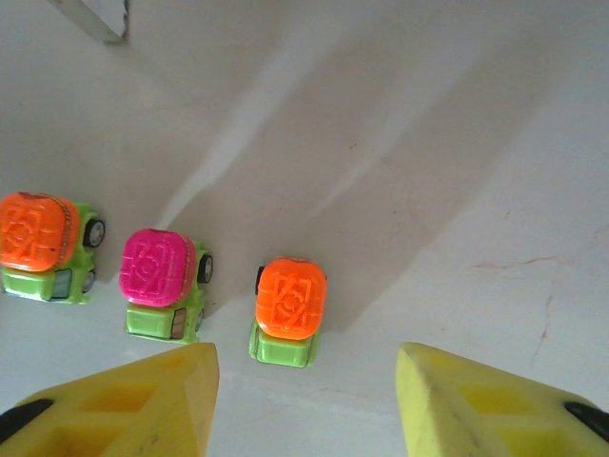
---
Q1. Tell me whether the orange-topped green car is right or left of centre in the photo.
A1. left

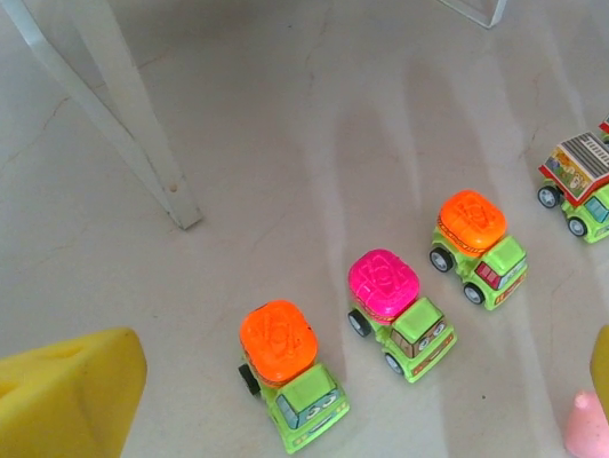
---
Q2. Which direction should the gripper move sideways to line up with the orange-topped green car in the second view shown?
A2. right

